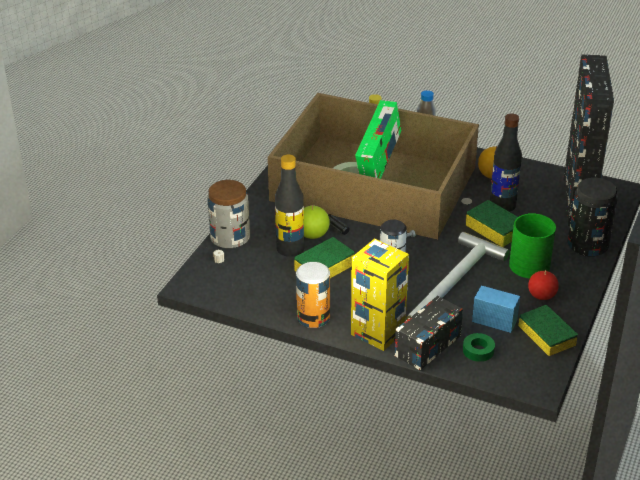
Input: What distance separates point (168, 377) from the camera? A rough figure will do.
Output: 3.3 m
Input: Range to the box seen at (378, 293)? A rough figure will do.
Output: 2.2 m
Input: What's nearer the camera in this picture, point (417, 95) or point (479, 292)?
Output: point (479, 292)
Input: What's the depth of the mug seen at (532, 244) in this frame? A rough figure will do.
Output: 2.4 m
